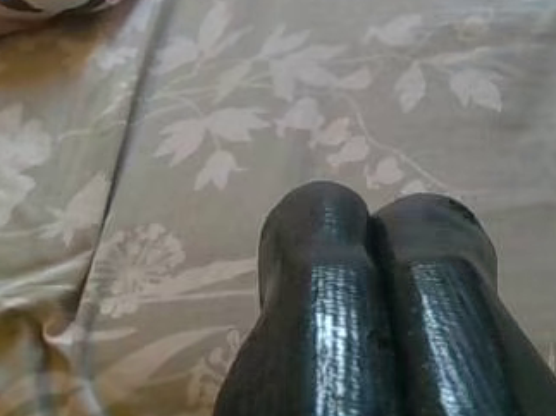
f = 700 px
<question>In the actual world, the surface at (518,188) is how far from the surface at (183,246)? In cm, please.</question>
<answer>20.2 centimetres.</answer>
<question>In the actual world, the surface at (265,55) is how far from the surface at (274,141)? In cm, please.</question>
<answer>7.9 centimetres.</answer>
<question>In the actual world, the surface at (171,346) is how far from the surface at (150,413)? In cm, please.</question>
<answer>3.8 centimetres.</answer>
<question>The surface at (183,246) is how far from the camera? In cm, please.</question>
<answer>42.5 centimetres.</answer>
